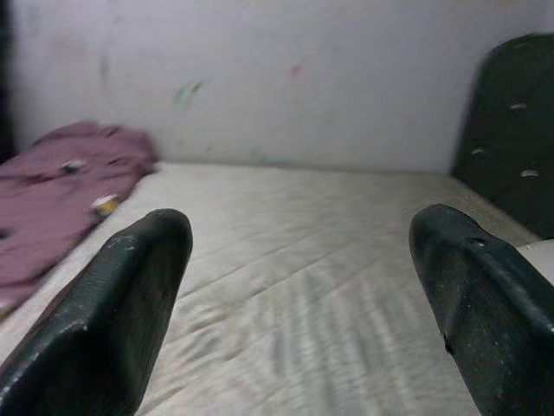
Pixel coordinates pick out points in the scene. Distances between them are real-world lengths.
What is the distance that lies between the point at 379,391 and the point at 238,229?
1.783 ft

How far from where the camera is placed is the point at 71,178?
1.099 m

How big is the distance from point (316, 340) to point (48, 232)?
0.681m

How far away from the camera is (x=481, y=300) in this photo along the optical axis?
6.8cm

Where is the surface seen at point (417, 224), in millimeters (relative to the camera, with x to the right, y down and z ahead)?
(38, 5, 97)

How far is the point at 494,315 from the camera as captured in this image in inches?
2.54

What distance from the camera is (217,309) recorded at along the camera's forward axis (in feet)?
2.195

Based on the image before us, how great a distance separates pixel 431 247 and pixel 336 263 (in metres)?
0.766

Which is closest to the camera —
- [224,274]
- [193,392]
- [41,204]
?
[193,392]

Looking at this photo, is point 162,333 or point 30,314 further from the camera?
point 30,314

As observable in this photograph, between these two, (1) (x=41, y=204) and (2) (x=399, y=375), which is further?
(1) (x=41, y=204)

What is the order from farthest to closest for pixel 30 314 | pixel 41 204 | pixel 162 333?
pixel 41 204, pixel 30 314, pixel 162 333

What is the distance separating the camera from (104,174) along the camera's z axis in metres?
1.149

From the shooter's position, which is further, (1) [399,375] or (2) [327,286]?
(2) [327,286]

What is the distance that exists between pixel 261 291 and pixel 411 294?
0.320m

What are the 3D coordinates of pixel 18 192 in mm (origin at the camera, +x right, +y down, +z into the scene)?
(-750, -42, 1011)

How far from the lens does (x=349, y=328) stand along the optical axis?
0.647 meters

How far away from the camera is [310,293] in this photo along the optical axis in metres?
0.730

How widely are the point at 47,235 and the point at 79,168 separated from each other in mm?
387

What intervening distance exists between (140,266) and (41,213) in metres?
1.037

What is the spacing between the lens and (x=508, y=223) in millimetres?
1083

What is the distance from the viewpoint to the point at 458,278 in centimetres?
7.5

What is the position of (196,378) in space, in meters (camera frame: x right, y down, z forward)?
(-0.126, 0.259, 0.532)
